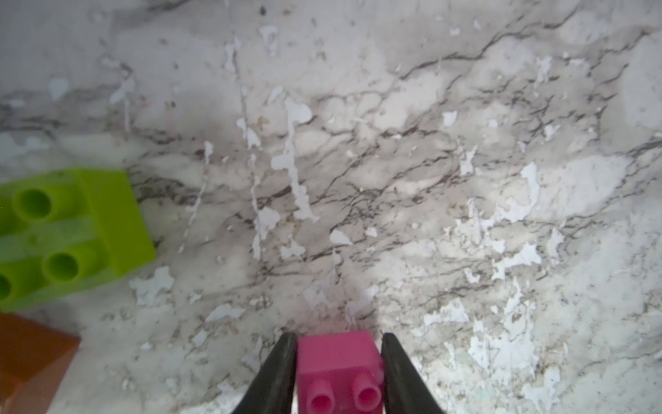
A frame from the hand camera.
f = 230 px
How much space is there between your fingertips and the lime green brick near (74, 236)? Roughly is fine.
Looks like 0.09m.

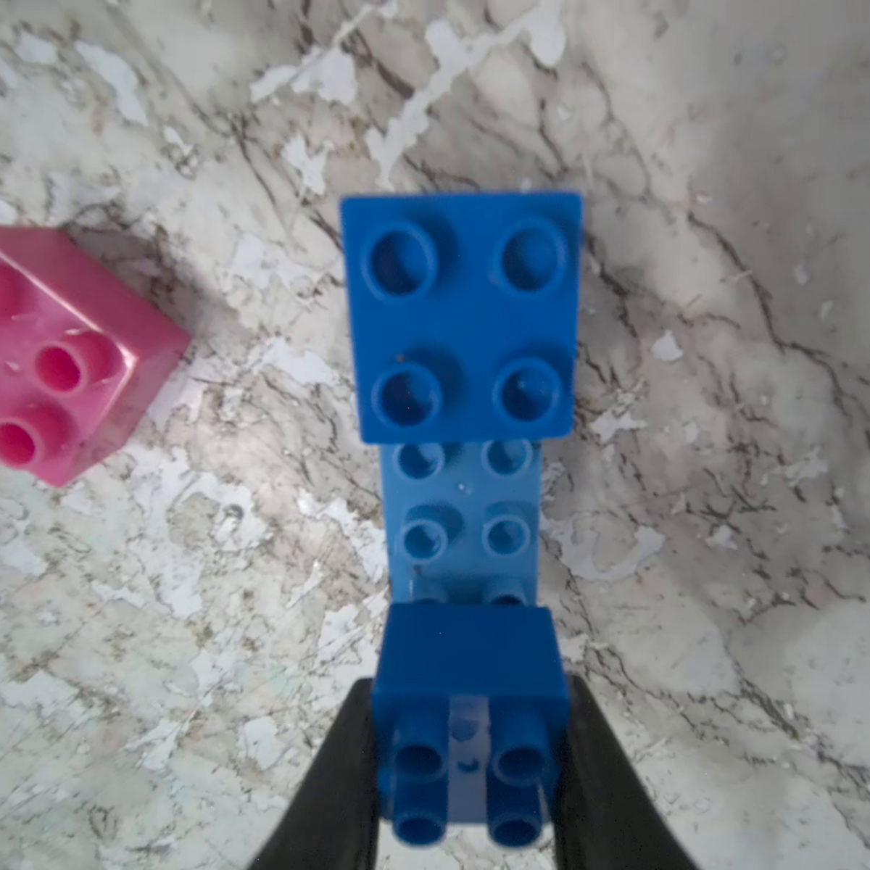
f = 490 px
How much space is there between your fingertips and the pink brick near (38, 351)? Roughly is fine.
Looks like 0.09m.

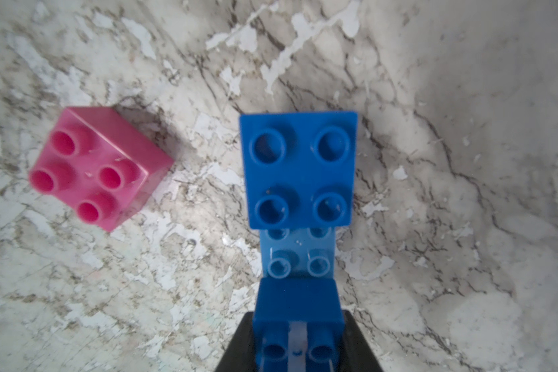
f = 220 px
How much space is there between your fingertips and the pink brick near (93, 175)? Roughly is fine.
Looks like 0.09m.

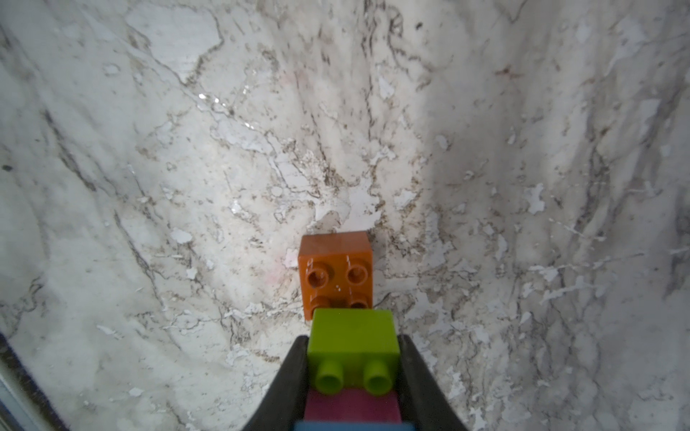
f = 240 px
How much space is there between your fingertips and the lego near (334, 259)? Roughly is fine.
Looks like 0.03m.

